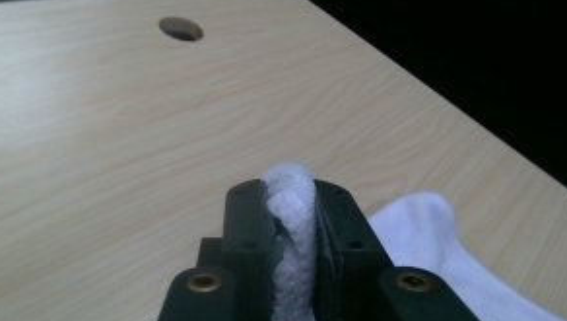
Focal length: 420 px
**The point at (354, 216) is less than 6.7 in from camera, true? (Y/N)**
Y

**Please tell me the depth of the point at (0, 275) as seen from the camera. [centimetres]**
21.5 cm

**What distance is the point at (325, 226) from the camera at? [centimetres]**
8.8 cm

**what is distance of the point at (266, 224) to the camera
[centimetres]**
8.7 cm

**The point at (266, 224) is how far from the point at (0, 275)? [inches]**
8.1 in

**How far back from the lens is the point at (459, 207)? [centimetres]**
40.9 cm

